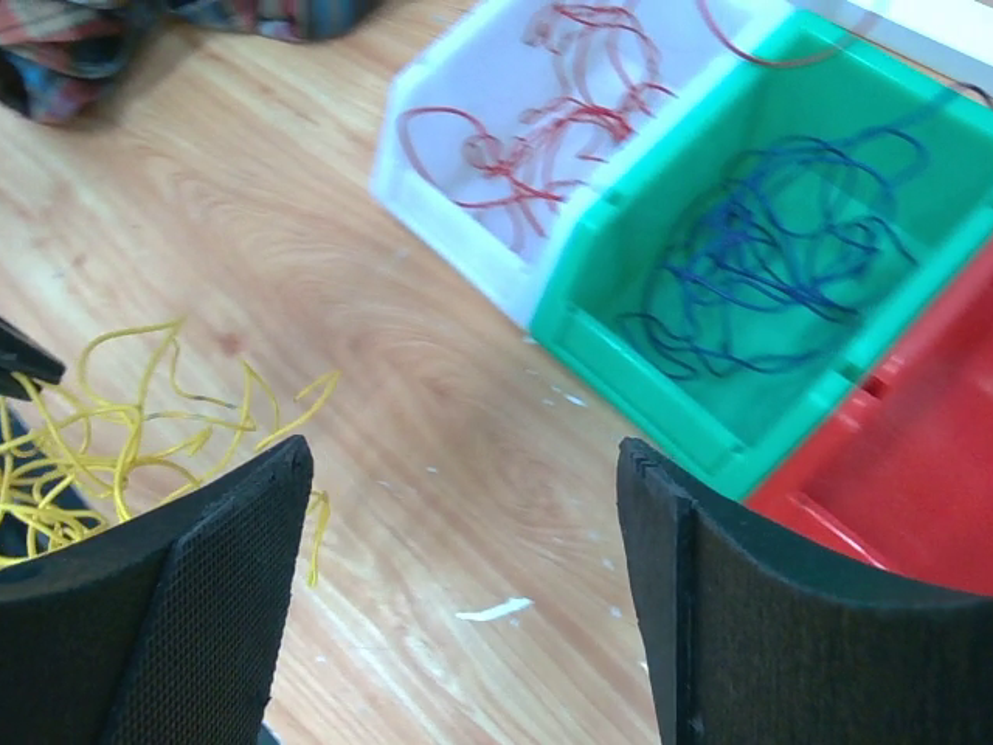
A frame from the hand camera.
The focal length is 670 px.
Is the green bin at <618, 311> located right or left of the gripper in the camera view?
right
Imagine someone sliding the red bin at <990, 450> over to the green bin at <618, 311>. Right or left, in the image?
left
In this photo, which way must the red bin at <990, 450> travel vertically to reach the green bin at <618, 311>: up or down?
up
